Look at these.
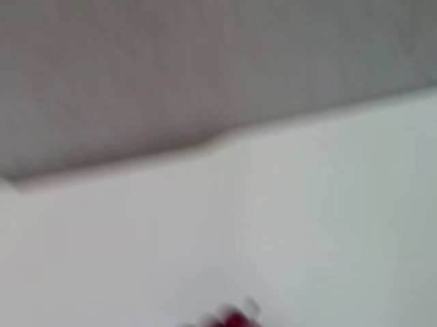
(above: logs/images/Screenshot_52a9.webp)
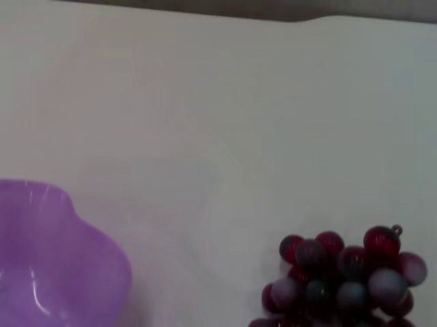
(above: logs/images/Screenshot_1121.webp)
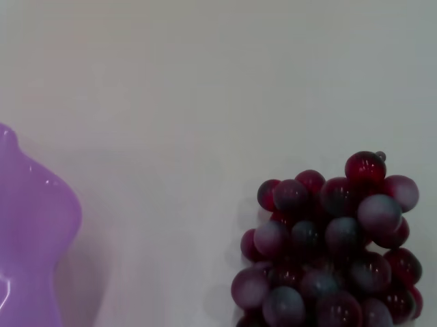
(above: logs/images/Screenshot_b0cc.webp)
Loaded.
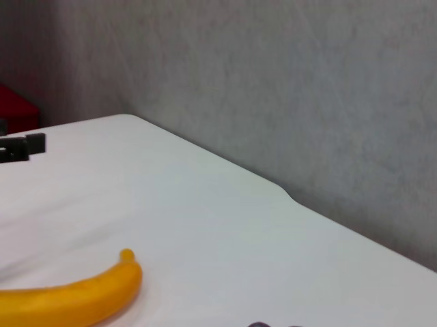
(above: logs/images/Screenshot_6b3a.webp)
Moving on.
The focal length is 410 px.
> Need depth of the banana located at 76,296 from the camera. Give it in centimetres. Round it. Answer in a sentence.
Along the camera's viewing axis, the banana located at 76,296 is 39 cm out.
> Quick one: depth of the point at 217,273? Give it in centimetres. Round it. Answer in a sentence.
The point at 217,273 appears at a camera distance of 48 cm.
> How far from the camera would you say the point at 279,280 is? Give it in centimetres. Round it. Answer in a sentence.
The range from the camera to the point at 279,280 is 49 cm.
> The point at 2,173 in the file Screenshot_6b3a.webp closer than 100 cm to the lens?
Yes.
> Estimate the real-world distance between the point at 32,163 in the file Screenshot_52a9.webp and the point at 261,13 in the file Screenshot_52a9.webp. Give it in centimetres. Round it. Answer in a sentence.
Measured in 3D, the distance from the point at 32,163 in the file Screenshot_52a9.webp to the point at 261,13 in the file Screenshot_52a9.webp is 43 cm.
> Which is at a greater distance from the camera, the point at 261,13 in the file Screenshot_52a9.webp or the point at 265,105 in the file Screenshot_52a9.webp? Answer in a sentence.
Of the point at 261,13 in the file Screenshot_52a9.webp and the point at 265,105 in the file Screenshot_52a9.webp, the one farther from the camera is the point at 265,105 in the file Screenshot_52a9.webp.
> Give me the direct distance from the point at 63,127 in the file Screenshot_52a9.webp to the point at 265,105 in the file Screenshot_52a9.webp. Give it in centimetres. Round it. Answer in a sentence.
The straight-line distance between the point at 63,127 in the file Screenshot_52a9.webp and the point at 265,105 in the file Screenshot_52a9.webp is 30 cm.
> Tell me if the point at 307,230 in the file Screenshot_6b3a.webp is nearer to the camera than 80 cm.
Yes.
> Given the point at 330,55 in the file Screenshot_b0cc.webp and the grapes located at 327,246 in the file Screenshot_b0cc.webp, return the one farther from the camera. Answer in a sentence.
Of the point at 330,55 in the file Screenshot_b0cc.webp and the grapes located at 327,246 in the file Screenshot_b0cc.webp, the more distant from the viewpoint is the point at 330,55 in the file Screenshot_b0cc.webp.
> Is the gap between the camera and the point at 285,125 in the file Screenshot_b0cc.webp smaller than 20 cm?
No.
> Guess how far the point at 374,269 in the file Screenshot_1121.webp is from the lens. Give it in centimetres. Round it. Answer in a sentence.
The point at 374,269 in the file Screenshot_1121.webp has a depth from the camera of 22 cm.
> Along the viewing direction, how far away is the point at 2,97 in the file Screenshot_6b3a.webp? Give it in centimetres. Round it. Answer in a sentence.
The estimated depth of the point at 2,97 in the file Screenshot_6b3a.webp from the camera is 126 cm.
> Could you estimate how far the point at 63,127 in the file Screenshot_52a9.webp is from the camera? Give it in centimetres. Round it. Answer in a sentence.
The point at 63,127 in the file Screenshot_52a9.webp lies at roughly 61 cm from the camera.
